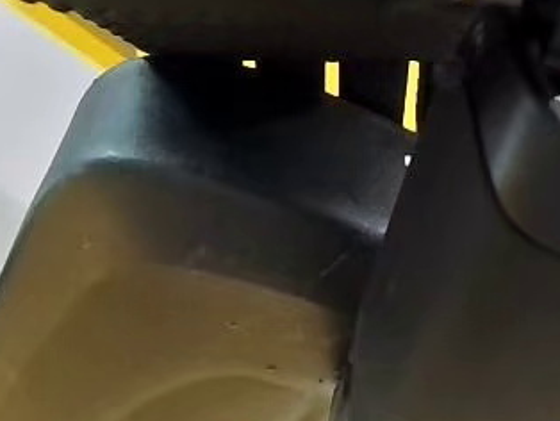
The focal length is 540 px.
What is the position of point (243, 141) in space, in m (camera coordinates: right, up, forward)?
(-0.006, 0.012, 0.094)

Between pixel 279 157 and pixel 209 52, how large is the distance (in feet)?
0.069

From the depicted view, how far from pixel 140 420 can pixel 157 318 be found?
0.098 feet

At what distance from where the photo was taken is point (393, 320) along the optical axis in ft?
0.275

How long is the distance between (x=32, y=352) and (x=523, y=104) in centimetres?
9.7

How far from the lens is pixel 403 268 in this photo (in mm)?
82

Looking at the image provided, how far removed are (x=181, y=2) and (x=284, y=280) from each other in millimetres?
48

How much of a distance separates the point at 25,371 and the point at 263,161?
0.062 m

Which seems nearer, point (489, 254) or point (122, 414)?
point (489, 254)

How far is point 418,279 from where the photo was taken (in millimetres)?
79

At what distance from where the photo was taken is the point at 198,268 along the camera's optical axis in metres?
0.092

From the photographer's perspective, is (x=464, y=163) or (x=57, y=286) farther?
(x=57, y=286)

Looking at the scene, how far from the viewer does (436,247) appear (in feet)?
0.245

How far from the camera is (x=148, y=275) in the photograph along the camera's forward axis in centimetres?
9.4

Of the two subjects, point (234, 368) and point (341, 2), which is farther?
point (234, 368)

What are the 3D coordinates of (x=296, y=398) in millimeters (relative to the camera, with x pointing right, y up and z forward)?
(4, -37, 110)

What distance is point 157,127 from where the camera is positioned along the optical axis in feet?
0.302

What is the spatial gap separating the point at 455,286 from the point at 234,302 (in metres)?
0.040

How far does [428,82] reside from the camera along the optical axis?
7.7 cm

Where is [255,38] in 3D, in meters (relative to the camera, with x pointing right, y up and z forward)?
(-0.003, 0.023, 0.072)

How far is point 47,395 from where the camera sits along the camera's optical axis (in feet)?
0.377
